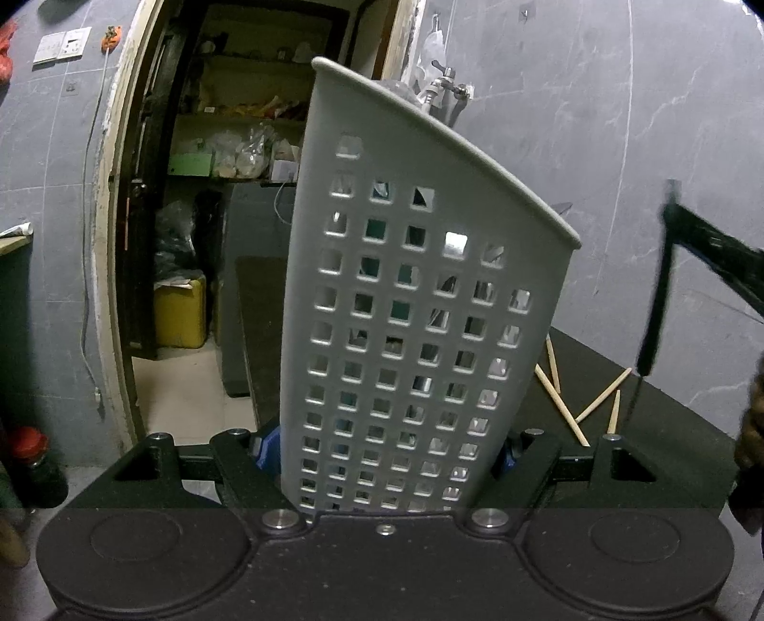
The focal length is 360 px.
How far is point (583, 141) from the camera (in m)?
0.480
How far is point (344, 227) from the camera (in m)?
0.081
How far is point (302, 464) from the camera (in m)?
0.109
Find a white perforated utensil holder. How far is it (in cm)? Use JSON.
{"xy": [428, 266], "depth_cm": 8.3}
